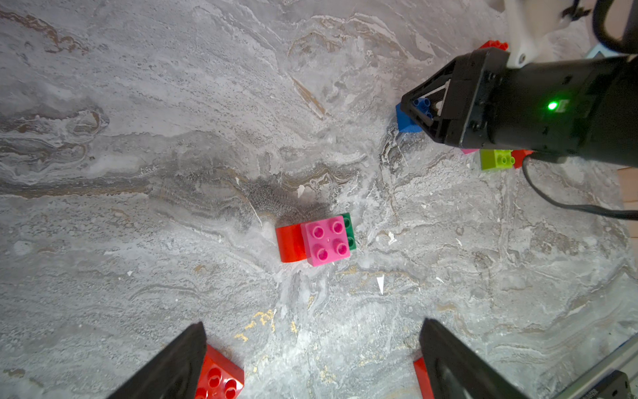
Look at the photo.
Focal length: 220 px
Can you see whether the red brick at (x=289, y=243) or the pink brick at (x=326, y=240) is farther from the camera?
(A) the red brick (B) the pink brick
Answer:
(A)
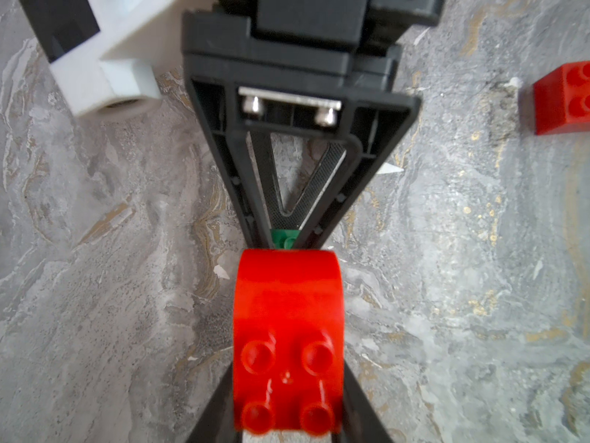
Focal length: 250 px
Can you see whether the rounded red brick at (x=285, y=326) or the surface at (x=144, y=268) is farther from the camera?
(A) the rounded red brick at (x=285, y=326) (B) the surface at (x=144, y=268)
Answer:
(B)
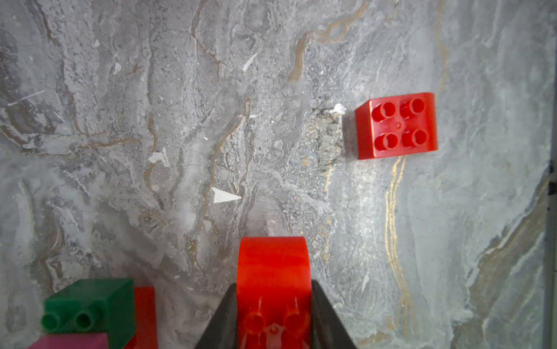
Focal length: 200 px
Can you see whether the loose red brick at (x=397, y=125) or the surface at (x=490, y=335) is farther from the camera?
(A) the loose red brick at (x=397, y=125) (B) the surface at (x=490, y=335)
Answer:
(B)
